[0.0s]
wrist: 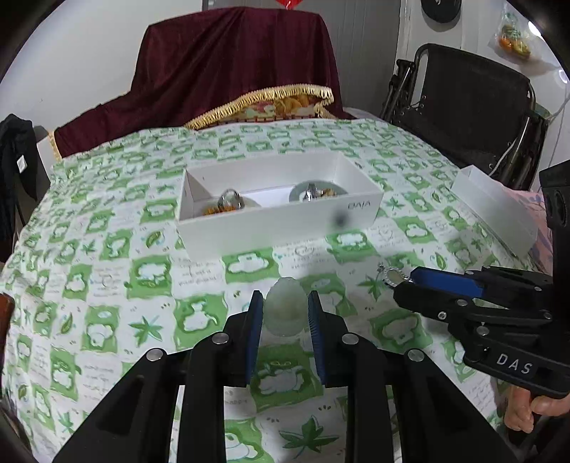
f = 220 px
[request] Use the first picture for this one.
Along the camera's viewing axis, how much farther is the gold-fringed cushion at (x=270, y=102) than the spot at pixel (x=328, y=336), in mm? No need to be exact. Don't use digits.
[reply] three hundred sixty-six millimetres
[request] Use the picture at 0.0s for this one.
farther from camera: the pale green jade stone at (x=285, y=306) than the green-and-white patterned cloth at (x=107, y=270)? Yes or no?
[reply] no
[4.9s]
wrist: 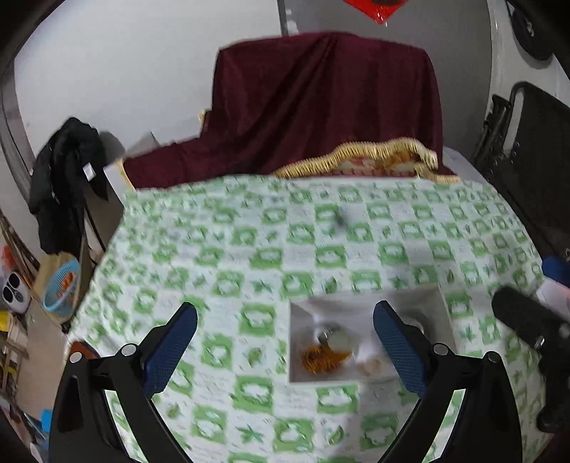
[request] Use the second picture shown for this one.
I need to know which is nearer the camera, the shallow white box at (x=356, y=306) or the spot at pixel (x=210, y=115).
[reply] the shallow white box at (x=356, y=306)
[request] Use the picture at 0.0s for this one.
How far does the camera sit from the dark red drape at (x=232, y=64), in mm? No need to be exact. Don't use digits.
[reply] three hundred forty-three millimetres
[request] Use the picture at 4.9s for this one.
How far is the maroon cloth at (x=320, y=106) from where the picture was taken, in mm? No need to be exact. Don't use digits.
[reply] three hundred thirty-eight millimetres
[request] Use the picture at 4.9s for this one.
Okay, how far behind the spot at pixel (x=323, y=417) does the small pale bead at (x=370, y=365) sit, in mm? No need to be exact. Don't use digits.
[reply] thirty-three millimetres
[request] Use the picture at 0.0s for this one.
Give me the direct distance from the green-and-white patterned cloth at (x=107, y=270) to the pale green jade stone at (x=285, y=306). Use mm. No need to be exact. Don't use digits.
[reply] one hundred seventy-seven millimetres
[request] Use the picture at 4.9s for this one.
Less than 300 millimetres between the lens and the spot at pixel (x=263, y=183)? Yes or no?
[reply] no
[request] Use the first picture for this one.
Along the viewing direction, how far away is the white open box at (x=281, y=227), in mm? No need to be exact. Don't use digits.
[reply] one hundred eighty-four millimetres
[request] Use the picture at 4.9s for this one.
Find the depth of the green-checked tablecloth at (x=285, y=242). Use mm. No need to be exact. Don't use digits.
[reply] three hundred forty-one millimetres
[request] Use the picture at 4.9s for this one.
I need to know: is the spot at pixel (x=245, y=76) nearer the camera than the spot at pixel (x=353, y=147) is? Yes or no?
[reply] yes
